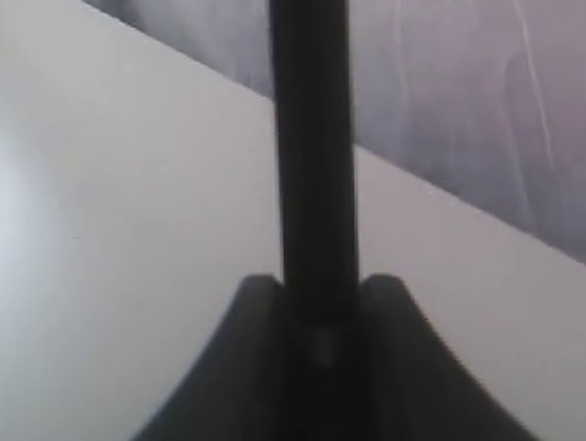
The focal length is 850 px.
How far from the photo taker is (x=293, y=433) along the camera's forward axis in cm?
11.1

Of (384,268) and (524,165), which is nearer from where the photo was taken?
(384,268)

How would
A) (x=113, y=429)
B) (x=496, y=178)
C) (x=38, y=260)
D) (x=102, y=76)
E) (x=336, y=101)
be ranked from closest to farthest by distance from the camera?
(x=336, y=101)
(x=113, y=429)
(x=38, y=260)
(x=496, y=178)
(x=102, y=76)

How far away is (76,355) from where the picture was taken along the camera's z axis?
597 millimetres

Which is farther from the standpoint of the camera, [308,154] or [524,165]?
[524,165]

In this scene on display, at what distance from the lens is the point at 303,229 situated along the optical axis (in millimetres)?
100

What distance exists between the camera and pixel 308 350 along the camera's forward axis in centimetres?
10.5

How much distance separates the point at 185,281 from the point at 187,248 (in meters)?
0.034

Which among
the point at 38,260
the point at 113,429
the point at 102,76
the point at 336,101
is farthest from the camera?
the point at 102,76

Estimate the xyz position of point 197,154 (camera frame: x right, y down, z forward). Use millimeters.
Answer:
(-81, -56, 720)

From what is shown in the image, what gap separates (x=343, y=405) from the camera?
10.6 centimetres

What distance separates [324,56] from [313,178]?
0.047ft

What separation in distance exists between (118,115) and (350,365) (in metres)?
0.733

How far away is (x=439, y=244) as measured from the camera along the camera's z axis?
0.565 meters

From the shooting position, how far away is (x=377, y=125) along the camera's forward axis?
0.866m

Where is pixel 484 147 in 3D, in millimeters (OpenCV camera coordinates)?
(165, -62, 726)

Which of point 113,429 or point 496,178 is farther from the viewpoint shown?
point 496,178

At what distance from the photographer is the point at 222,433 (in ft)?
0.271

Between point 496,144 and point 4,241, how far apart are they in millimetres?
416

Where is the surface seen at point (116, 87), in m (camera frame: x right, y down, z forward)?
(-0.177, -0.133, 0.848)

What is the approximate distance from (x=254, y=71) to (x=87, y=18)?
0.210 meters

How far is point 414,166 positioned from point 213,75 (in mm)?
221

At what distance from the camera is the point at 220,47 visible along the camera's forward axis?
1096 millimetres
